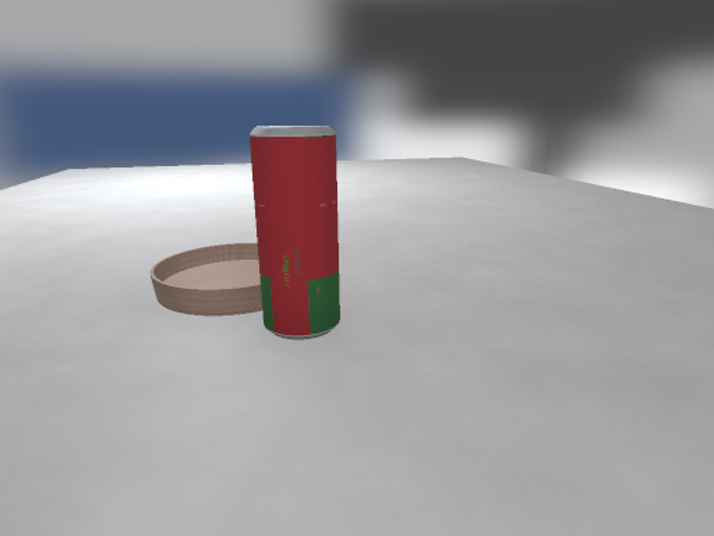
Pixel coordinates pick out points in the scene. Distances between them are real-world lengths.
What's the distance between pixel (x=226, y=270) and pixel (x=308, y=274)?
16.8 centimeters.
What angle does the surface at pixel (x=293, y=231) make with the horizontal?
90 degrees.
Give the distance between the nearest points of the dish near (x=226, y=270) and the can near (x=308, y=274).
1.3 centimeters.
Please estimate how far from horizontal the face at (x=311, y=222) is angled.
90 degrees.
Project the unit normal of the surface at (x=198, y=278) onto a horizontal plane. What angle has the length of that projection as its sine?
0 degrees.
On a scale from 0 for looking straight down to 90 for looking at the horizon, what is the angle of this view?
72 degrees.
